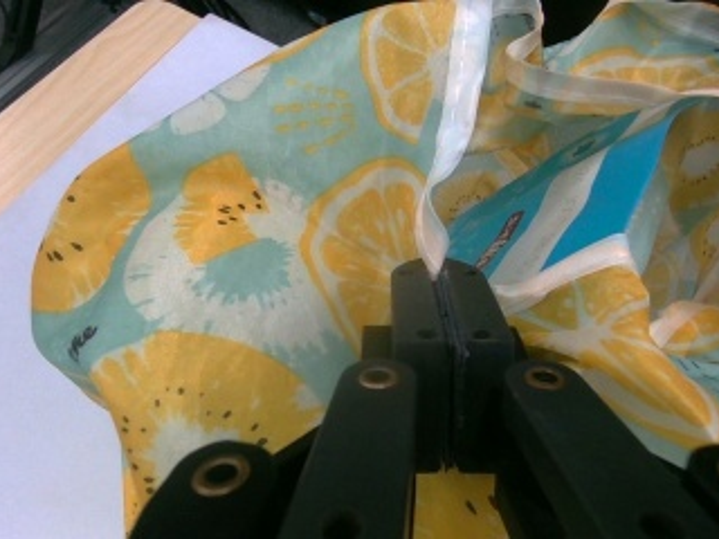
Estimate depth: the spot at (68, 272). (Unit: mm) Approximately 127 mm.
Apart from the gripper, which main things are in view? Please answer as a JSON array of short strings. ["fruit-patterned fabric bag", "blue and white item inside the bag", "white sheet or board", "light wooden surface"]
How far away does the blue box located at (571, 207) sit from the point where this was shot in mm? 105 mm or so.
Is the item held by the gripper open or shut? It is open, with some of its contents visible.
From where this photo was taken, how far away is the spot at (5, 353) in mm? Estimated at 296 mm.
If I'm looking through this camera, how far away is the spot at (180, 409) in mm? About 105 mm from the camera.
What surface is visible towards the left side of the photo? A plain white surface is visible, with light-coloured wood beside it.
